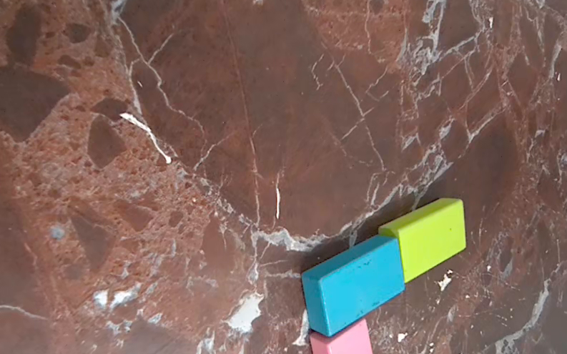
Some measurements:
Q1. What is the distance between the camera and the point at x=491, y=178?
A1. 14.0 inches

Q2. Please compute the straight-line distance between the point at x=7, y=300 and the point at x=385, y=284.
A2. 7.3 inches

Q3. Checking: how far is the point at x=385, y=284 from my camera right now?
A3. 10.4 inches

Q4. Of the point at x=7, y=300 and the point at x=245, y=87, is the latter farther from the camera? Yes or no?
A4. yes

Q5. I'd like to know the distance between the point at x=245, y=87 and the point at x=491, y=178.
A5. 8.4 inches

